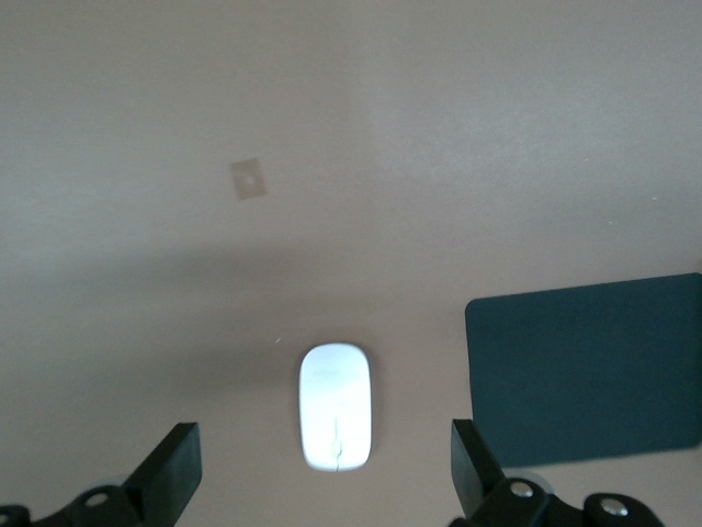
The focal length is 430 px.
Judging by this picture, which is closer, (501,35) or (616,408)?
(501,35)

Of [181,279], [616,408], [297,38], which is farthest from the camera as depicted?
[616,408]

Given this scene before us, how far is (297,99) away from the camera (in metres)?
0.328

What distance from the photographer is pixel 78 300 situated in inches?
13.83

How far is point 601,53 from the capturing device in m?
0.327

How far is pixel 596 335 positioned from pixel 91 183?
0.438 m

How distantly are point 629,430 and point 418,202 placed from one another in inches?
11.17

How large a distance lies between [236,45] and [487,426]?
1.242 ft

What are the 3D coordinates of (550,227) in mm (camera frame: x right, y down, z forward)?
(162, -33, 350)

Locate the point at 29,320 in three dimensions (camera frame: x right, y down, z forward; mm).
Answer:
(-273, 43, 353)

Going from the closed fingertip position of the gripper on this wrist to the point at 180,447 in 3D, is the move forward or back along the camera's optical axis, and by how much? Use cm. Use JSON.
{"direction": "back", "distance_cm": 3.1}

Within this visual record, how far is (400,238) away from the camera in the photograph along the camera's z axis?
1.146 ft

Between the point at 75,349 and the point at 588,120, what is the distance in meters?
0.464

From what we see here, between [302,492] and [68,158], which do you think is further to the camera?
[302,492]

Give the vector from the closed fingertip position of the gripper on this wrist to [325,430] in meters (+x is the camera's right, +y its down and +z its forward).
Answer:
(-0.015, 0.078, 0.202)

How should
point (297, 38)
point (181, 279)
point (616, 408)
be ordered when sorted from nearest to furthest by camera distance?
point (297, 38)
point (181, 279)
point (616, 408)

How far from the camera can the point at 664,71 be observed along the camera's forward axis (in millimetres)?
331

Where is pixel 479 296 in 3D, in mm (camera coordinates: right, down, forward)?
(106, 24, 359)

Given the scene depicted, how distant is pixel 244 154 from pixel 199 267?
9.9cm

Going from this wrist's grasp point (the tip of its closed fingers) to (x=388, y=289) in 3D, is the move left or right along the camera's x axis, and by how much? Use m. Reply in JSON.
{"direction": "right", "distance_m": 0.039}

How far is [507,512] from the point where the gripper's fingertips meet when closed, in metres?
0.082

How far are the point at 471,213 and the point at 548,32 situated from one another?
5.86 inches

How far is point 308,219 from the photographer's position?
0.345m

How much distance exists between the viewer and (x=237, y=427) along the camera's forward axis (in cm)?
37.4

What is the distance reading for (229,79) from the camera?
1.066ft

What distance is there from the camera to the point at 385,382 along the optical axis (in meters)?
0.371

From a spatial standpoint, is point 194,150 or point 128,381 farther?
point 128,381
